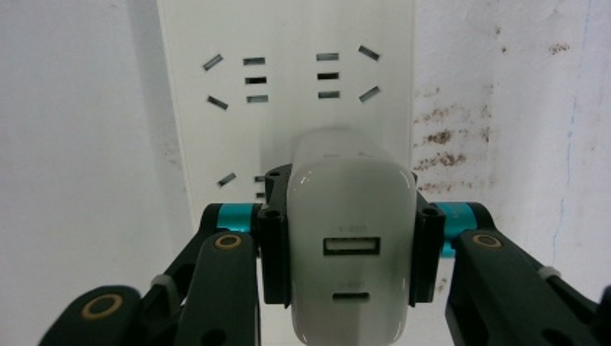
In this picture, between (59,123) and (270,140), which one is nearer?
(270,140)

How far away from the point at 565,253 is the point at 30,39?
0.868 ft

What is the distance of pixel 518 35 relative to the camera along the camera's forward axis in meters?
0.130

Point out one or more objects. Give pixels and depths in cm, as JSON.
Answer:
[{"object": "white USB charger", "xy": [349, 253], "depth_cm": 7.6}]

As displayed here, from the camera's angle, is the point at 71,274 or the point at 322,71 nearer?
the point at 322,71

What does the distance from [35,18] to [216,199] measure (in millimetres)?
108

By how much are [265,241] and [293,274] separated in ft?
0.038

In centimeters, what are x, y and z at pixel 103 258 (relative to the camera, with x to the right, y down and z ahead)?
(-10.2, 4.4, 15.7)

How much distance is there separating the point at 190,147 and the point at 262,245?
0.180ft

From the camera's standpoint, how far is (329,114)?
110 mm

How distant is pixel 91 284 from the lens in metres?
0.161

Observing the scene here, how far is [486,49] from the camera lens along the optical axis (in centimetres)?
13.1

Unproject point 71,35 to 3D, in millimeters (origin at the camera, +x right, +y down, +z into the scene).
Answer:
(-98, -57, 130)

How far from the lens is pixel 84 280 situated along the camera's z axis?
0.160m

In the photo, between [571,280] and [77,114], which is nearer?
[77,114]

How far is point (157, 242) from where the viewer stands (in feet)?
0.508

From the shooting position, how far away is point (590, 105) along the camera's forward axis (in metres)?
0.137

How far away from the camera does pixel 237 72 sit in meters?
0.107
